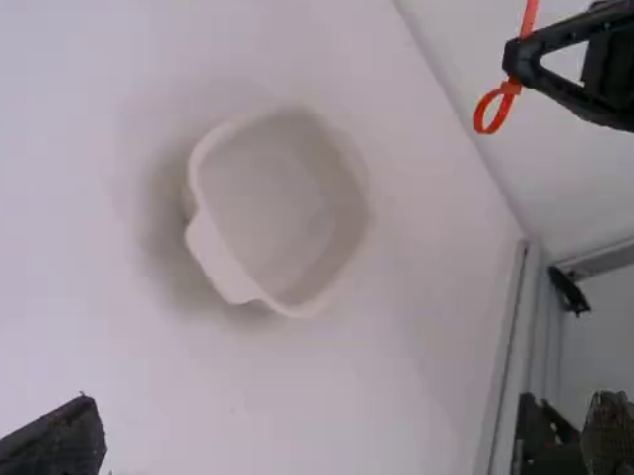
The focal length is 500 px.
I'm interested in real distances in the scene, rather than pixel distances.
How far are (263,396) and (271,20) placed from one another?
0.39m

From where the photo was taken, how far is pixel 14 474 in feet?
0.23

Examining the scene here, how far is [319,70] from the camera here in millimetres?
566

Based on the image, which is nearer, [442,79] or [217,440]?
[217,440]

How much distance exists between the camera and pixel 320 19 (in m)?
0.62

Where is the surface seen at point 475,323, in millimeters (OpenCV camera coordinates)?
(207, 112, 635)

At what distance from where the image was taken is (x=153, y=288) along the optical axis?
1.008 feet

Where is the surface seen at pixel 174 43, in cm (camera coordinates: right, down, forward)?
(-11.4, -15.5, 40.2)

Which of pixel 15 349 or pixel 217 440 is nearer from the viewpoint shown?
pixel 15 349

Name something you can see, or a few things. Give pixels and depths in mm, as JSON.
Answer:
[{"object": "worktop", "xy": [51, 121], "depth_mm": 299}]

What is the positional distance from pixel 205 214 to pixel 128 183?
61 mm

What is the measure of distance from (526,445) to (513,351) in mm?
159

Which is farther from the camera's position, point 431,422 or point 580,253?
point 580,253

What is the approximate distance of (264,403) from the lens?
33.7 centimetres

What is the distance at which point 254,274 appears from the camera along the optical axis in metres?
0.37

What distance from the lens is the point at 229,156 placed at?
1.303 ft

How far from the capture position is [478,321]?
64.4cm

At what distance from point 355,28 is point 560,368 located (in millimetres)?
579
